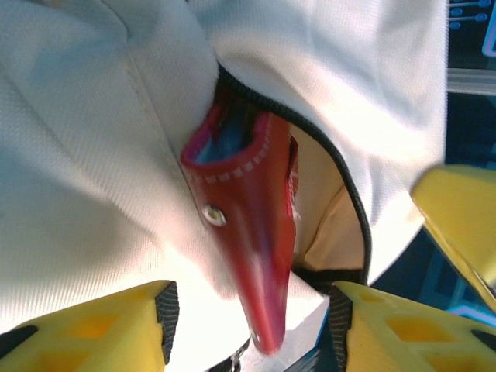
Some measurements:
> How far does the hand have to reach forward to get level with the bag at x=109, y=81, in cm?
1.9 centimetres
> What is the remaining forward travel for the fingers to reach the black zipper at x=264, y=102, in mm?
18 millimetres
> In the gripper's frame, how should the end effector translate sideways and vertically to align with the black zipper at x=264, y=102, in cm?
right 0.3 centimetres and up 5.5 centimetres
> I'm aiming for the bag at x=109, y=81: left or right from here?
left
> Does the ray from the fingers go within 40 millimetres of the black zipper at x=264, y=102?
no
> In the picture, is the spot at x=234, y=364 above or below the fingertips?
below
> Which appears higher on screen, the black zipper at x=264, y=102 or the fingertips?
the black zipper at x=264, y=102
